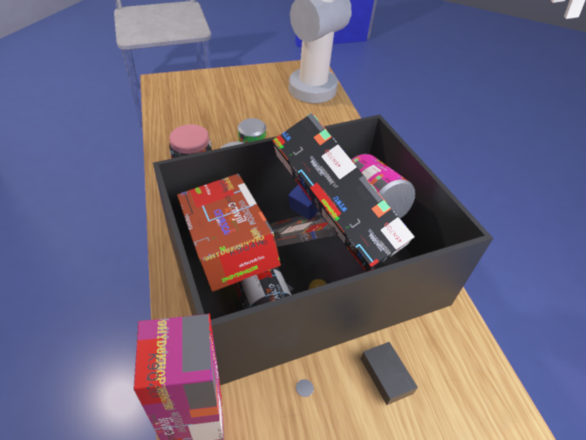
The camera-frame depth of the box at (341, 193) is 599mm.
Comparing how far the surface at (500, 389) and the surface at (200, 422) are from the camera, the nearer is the surface at (200, 422).
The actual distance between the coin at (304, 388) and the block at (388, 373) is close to 118mm.
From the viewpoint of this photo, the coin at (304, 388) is 623mm away.
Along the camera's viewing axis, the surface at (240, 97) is 1106mm out.
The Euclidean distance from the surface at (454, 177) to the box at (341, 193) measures 1747mm.
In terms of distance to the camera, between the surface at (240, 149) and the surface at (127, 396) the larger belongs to the surface at (127, 396).
